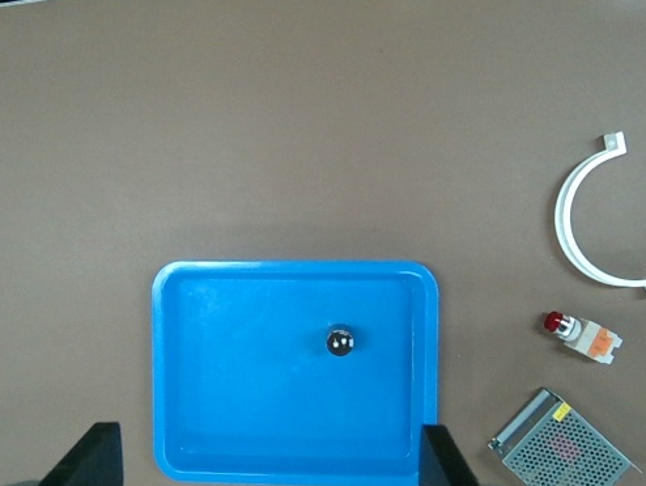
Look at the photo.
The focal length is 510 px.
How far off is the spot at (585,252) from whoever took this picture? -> Roughly 61.4 cm.
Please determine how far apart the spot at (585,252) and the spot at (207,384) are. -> Straight line: 48.3 cm.
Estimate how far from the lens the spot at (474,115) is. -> The camera is 61.7 cm from the spot at (474,115).
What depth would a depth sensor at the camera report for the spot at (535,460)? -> Close to 58.2 cm.
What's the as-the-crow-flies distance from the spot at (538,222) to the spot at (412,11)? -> Straight line: 29.3 cm.
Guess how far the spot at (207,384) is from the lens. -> Close to 61.3 cm.
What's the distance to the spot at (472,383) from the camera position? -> Around 61.4 cm.
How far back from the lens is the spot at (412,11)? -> Maybe 61.9 cm.
